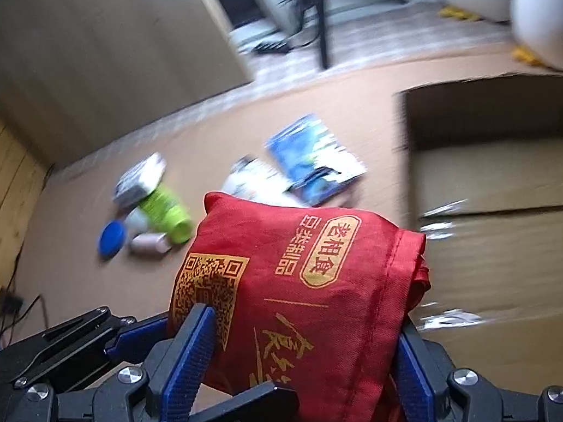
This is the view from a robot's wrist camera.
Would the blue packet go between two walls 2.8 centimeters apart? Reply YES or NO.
NO

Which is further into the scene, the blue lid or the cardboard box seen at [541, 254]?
blue lid

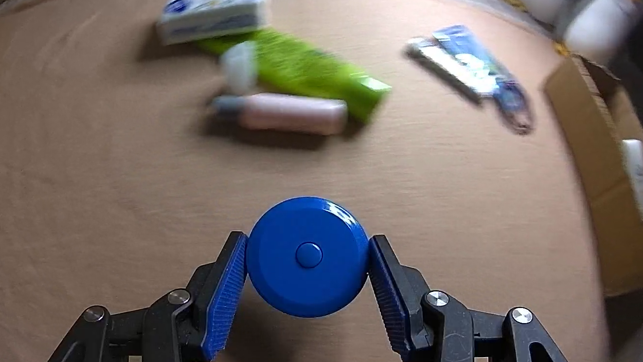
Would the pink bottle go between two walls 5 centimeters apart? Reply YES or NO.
YES

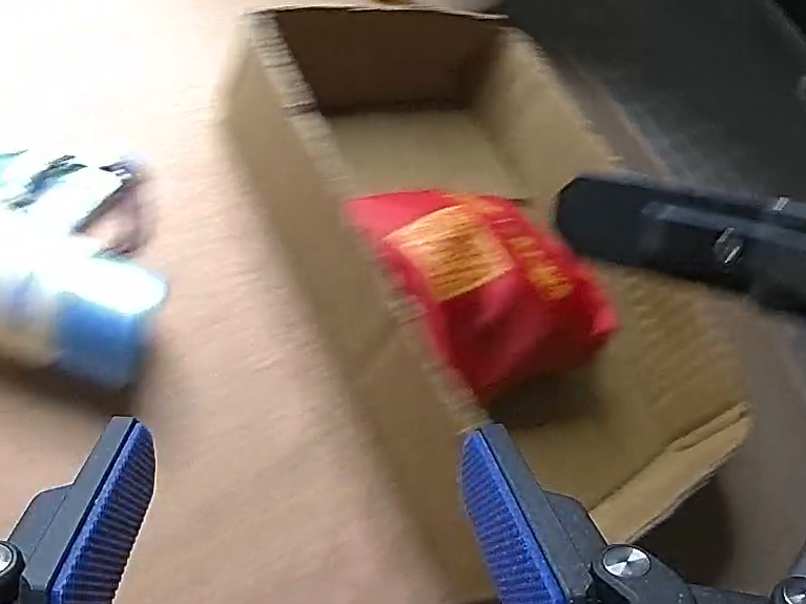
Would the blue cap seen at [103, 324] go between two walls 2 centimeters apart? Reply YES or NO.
NO

